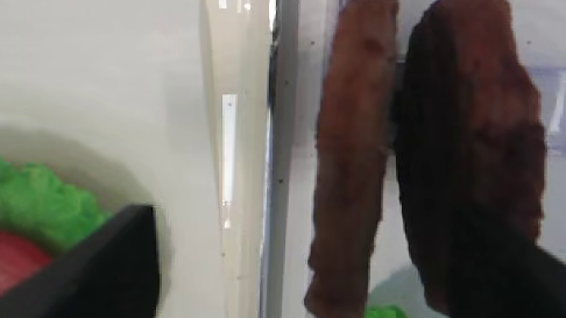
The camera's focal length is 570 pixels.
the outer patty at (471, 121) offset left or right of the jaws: right by 3.7 cm
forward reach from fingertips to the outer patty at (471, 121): 1.1 cm
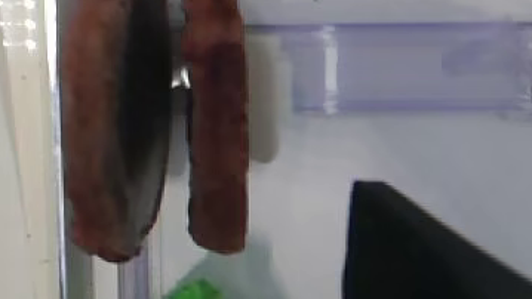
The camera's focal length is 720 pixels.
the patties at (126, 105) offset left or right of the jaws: left by 0.8 cm
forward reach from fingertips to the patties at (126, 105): 7.2 cm
